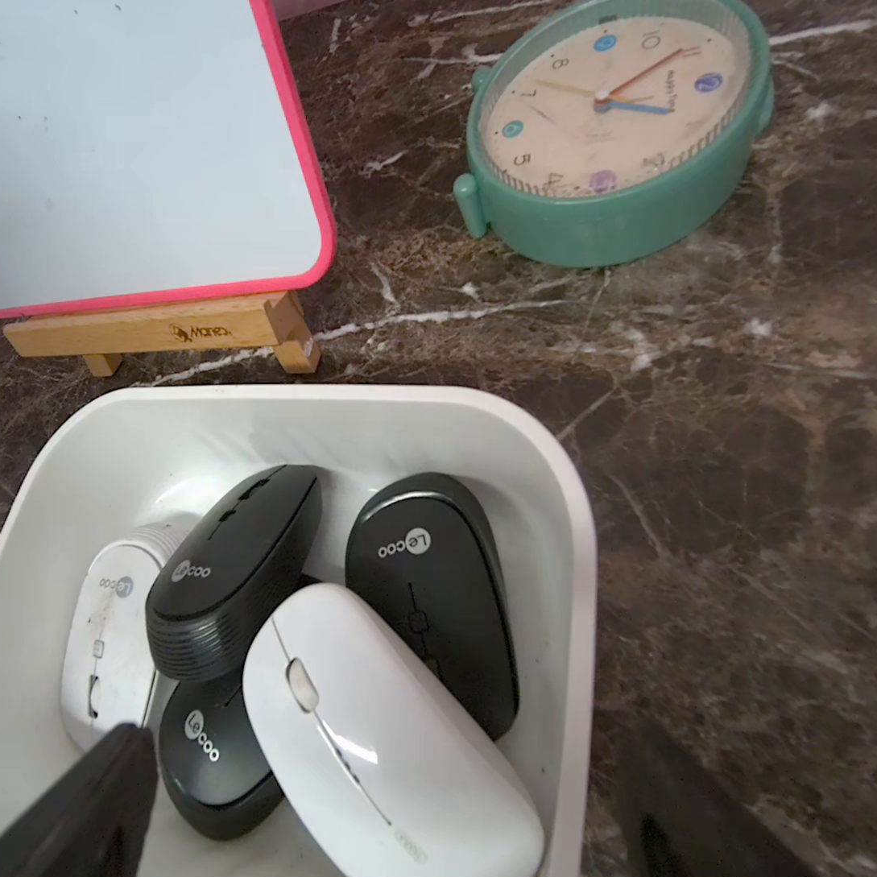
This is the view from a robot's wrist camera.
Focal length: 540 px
**Question:** what's the in-plane offset to the smooth white mouse at (406, 795) from the tool tip's line
Reply in plain English.
**Answer:** The move is 0.8cm right and 6.5cm down.

**Question:** How much approach distance remains between the fingertips and the end black mouse at (233, 570)? Reply in plain English.
**Answer:** About 10.1cm.

**Question:** side-to-side offset of the end black mouse at (233, 570) from fingertips
Reply in plain English.
**Answer:** Roughly 5.5cm left.

**Question:** Question for the scene: gripper goes 8.7cm ahead in its facing direction — is the smooth white mouse at (406, 795) still beyond it? Answer yes or no.
**Answer:** No.

**Question:** Tell me the along-axis distance from the gripper's tips to the white storage box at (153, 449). Reply in plain English.
**Answer:** That'd be 17.9cm.

**Question:** Which way, and how far, should the hand shift sideways to be centered on the white storage box? Reply in plain English.
**Answer:** Should be 11.3cm left.

